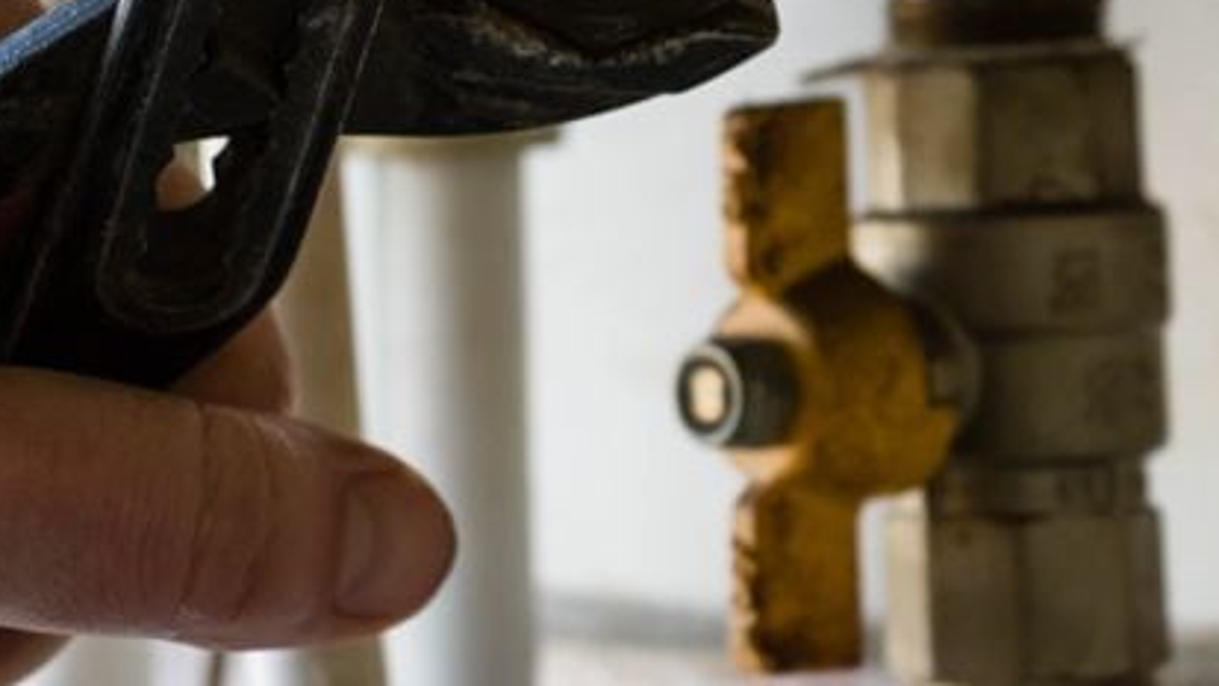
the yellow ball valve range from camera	60.0 cm
